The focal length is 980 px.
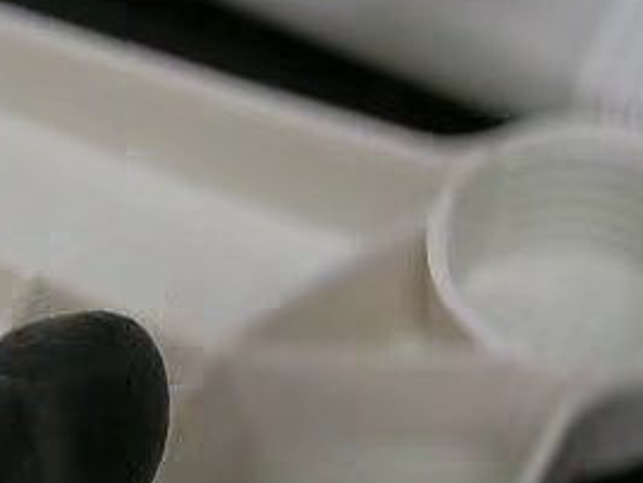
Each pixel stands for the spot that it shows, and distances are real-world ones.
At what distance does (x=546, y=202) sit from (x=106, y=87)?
0.100 metres

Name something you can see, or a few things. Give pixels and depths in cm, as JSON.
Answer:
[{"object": "corner socket", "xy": [596, 249], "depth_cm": 16.7}]

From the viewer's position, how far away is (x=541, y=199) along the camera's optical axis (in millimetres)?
167

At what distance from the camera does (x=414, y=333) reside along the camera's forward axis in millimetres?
160

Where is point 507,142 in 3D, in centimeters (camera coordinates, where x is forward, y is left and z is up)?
(16.5, -3.3, 1.7)

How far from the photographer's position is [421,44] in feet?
0.641

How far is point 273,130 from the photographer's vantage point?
19.2 centimetres

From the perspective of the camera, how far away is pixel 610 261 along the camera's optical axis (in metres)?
0.166

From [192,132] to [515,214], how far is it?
73 mm

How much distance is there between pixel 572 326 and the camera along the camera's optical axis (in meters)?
0.156

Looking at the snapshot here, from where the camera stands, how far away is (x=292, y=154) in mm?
190

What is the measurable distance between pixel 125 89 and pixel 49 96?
2.1 centimetres

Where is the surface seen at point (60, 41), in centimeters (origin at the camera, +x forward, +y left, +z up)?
(21.6, 5.8, 4.4)

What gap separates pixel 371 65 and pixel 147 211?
0.193 feet

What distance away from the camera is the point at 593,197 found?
16.6 cm
